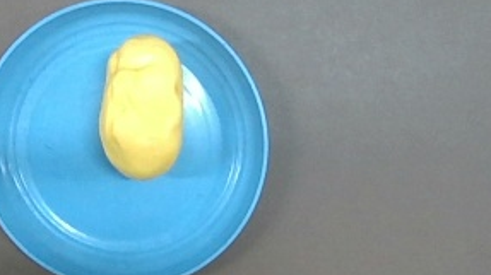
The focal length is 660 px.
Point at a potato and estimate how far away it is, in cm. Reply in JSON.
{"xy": [141, 108], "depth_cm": 41.6}
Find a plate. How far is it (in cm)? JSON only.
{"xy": [45, 190], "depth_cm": 46.3}
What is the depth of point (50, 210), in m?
0.465
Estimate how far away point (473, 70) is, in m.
0.461
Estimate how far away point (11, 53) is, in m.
0.439
